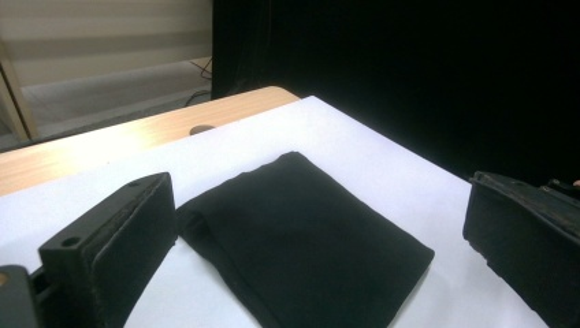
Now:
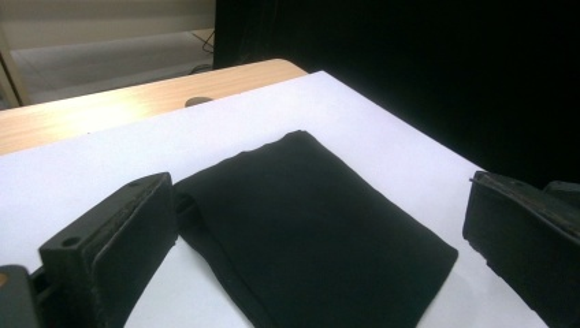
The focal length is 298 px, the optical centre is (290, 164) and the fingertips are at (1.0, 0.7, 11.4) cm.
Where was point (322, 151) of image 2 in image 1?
[313, 169]
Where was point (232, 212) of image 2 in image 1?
[235, 225]
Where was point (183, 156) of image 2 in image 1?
[190, 179]
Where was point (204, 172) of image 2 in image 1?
[209, 192]
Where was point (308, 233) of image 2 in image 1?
[301, 240]
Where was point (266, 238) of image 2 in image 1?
[265, 246]
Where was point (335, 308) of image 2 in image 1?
[326, 303]
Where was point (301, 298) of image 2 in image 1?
[297, 296]
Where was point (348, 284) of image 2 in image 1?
[336, 283]
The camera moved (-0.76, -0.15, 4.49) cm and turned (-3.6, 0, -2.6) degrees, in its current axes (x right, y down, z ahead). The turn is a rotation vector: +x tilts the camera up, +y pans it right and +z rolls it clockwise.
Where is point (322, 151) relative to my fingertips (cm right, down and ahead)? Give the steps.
In image 1: (313, 169)
Lens distortion: small
Corrected for the turn = (313, 169) rotated by (3.6, 0, 2.6) degrees = (313, 151)
Shift in x = 313 - 322 = -9 px, too small to triangulate
Depth by eye ≈ 35.3 cm
Right of the camera = (x - centre x) · depth / focal length = (322 - 290) · 35.3 / 298 = 3.8 cm
Down from the camera = (y - centre y) · depth / focal length = (151 - 164) · 35.3 / 298 = -1.5 cm
Offset = (right, down, depth) - fingertips = (3.8, -1.5, 35.3) - (1.0, 0.7, 11.4) = (2.8, -2.2, 23.9) cm
Between the fingers? no
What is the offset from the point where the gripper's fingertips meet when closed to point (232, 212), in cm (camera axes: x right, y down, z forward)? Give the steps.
In image 1: (235, 225)
Lens distortion: small
Corrected for the turn = (235, 225) rotated by (3.6, 0, 2.6) degrees = (233, 203)
Shift in y = 203 - 212 = -9 px, too small to triangulate
Depth by eye ≈ 25.2 cm
Right of the camera = (x - centre x) · depth / focal length = (232 - 290) · 25.2 / 298 = -4.9 cm
Down from the camera = (y - centre y) · depth / focal length = (212 - 164) · 25.2 / 298 = 4.1 cm
Offset = (right, down, depth) - fingertips = (-4.9, 4.1, 25.2) - (1.0, 0.7, 11.4) = (-5.9, 3.4, 13.8) cm
Between the fingers? no
